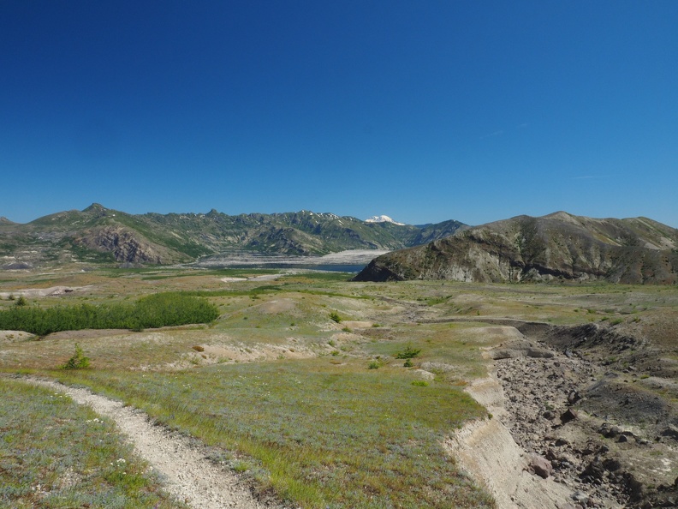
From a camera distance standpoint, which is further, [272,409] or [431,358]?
[431,358]

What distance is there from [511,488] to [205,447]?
1683cm

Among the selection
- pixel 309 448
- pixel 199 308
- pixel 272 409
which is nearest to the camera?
pixel 309 448

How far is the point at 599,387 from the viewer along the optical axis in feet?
106

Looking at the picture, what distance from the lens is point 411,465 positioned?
16969 mm

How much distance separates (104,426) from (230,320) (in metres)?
56.2

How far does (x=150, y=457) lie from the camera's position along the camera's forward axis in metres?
13.6

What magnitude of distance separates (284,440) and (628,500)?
64.6ft

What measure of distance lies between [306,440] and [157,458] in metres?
7.43

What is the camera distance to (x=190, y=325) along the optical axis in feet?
214

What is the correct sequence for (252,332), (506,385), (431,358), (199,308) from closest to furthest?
(506,385) → (431,358) → (252,332) → (199,308)

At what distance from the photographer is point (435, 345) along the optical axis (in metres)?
53.9

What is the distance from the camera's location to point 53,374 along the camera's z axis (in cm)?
2523

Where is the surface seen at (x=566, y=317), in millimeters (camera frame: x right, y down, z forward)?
(46887, 12980, 68188)

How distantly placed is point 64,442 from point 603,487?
1125 inches

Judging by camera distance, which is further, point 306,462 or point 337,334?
point 337,334

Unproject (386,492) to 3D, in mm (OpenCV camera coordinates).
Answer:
(2036, 10180, 14164)

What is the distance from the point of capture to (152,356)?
119 ft

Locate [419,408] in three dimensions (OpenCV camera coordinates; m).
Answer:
(6.33, 12.15, 26.12)

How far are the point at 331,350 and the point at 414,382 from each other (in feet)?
74.4

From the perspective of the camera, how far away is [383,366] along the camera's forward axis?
44312 millimetres

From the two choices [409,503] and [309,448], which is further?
[309,448]

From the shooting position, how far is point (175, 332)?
50.7 m
